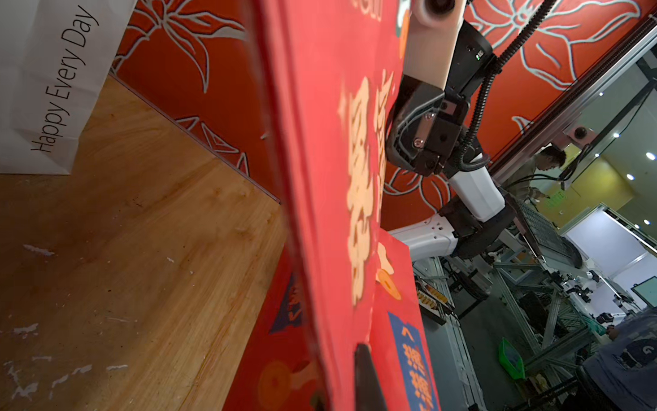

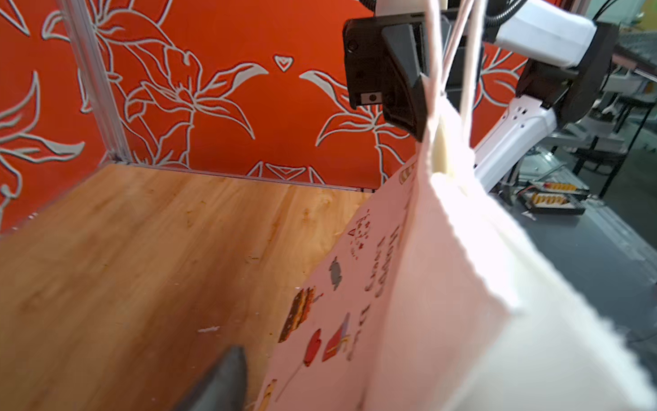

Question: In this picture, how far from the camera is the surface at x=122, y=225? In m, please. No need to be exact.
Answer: 0.61 metres

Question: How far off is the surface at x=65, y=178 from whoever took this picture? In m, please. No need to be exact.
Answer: 0.71 metres

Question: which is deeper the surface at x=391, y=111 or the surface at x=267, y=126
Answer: the surface at x=267, y=126

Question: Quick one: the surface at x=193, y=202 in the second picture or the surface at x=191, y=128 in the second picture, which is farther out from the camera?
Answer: the surface at x=191, y=128 in the second picture

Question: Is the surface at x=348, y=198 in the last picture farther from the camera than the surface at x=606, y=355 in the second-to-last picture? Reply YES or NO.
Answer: NO

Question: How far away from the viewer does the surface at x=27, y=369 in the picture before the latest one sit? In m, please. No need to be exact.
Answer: 0.31 metres

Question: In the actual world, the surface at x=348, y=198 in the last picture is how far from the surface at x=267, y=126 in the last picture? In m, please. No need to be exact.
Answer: 0.27 metres

